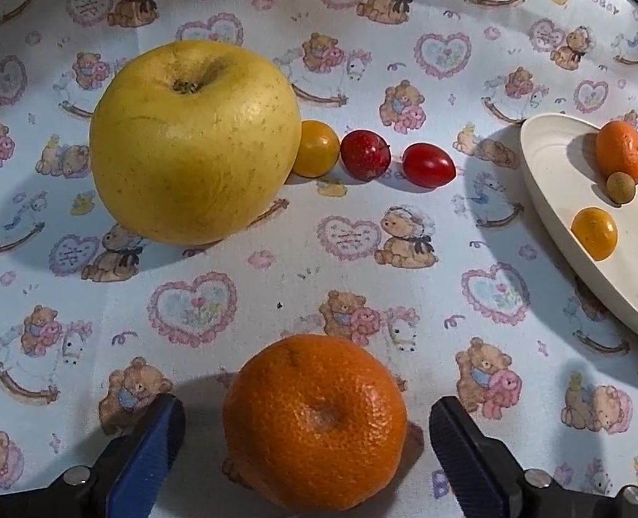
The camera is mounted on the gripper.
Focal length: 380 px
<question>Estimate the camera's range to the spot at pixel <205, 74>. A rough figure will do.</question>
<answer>124 mm</answer>
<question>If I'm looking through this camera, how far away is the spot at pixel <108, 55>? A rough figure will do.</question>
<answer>165 mm</answer>
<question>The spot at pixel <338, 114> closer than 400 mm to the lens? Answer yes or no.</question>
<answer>Yes</answer>
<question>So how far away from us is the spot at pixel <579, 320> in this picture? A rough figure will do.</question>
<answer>151 mm</answer>
